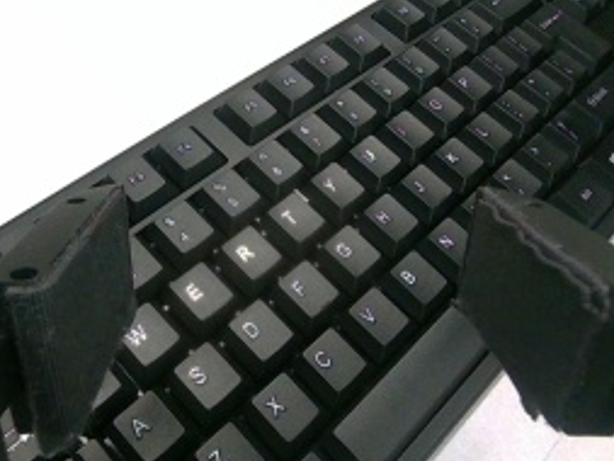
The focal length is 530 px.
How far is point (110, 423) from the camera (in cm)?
13.1
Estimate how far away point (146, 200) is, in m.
0.157
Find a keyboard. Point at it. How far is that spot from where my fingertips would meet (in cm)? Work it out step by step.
Where the fingertips would meet: pixel (285, 248), depth ≈ 10.8 cm
Keyboard: pixel (299, 374), depth ≈ 14.2 cm
Ahead = object depth - fingertip depth = 14.2 - 10.8 = 3.4 cm
Right of the fingertips ≈ 0.5 cm
Down from the fingertips ≈ 3.2 cm
Distance = sqrt(ahead^2 + right^2 + down^2) = sqrt(3.4^2 + 0.5^2 + 3.2^2) = 4.7 cm
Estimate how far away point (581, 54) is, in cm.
21.4
